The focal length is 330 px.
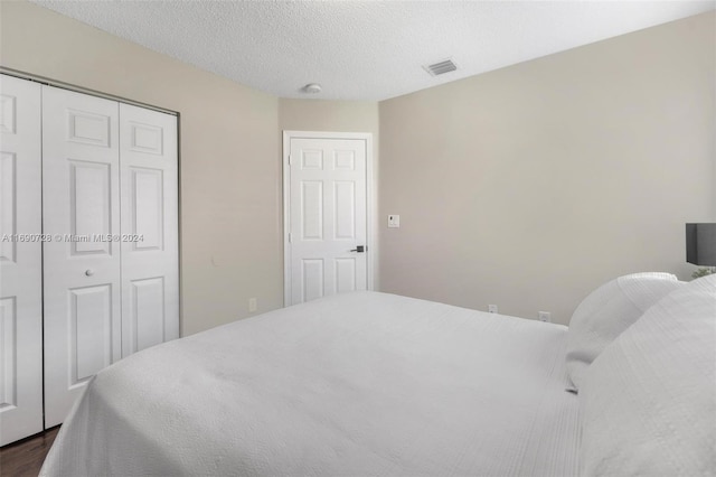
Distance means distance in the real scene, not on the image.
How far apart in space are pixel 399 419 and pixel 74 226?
7.73 ft

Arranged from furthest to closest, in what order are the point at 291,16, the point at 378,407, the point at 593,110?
the point at 593,110, the point at 291,16, the point at 378,407

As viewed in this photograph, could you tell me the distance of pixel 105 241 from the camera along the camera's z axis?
88.4 inches

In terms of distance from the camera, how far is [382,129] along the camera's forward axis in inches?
139

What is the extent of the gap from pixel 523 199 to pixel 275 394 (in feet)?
8.48

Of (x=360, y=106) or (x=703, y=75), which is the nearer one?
(x=703, y=75)

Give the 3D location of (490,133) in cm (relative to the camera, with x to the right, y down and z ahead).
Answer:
(117, -92, 293)

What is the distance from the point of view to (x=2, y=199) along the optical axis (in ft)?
5.99

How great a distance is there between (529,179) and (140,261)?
10.1 feet

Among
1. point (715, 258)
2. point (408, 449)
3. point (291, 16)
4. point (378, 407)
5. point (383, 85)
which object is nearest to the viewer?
point (408, 449)

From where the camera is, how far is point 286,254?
3.45 metres

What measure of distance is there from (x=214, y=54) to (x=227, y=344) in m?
2.30

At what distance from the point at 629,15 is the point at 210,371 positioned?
10.1 feet

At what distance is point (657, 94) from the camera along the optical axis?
7.41ft

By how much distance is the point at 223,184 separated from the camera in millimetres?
2953

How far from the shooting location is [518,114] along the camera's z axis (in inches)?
110

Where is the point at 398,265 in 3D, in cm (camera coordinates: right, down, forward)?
(43, 29, 349)

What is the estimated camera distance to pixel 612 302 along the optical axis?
106 cm

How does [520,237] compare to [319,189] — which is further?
[319,189]

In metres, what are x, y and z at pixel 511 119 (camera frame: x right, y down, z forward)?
(1.30, -1.01, 2.82)

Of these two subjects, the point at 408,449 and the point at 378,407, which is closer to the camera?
the point at 408,449

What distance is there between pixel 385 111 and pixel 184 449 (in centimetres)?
337

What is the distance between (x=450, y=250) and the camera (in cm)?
316
